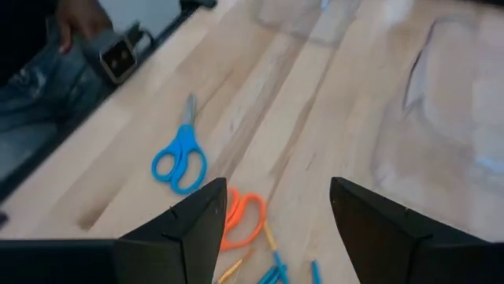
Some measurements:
Left or right of the gripper: the orange scissors?
left
What's the approach-axis offset to the orange scissors from the fingertips (cm)?
10.5cm
